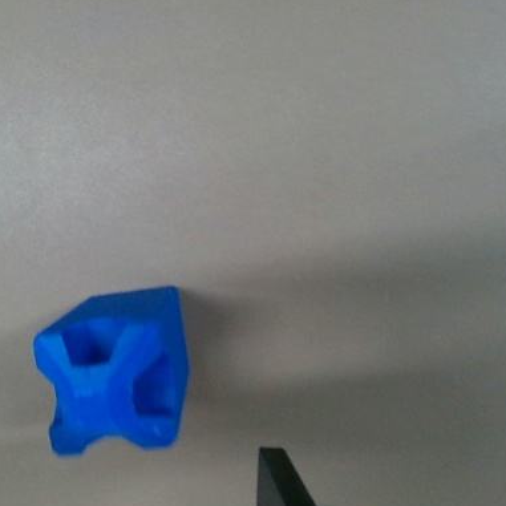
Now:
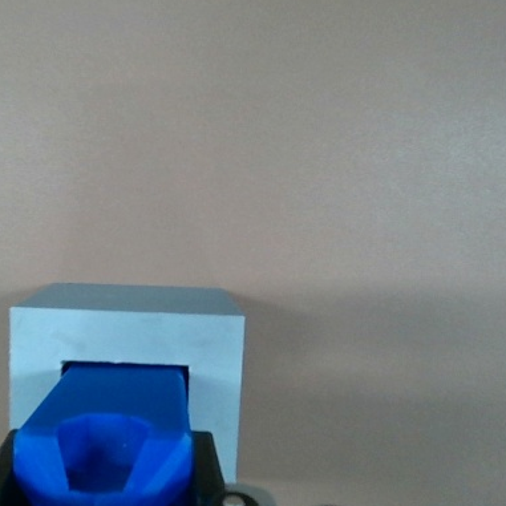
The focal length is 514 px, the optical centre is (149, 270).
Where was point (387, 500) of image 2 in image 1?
out of view
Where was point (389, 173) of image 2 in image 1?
out of view
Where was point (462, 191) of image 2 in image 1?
out of view
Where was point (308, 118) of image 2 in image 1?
out of view
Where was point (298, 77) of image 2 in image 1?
out of view
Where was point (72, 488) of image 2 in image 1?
moved
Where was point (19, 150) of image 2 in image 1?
out of view
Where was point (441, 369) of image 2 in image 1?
out of view
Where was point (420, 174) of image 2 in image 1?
out of view
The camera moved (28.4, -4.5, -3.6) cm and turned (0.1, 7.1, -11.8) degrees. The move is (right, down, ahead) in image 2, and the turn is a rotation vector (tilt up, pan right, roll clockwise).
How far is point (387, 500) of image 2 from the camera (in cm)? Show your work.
Same point in image 1: out of view, so can't triangulate
Depth by eye ≈ 28.2 cm
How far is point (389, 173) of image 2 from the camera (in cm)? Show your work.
Same point in image 1: out of view, so can't triangulate
Depth by eye ≈ 26.5 cm
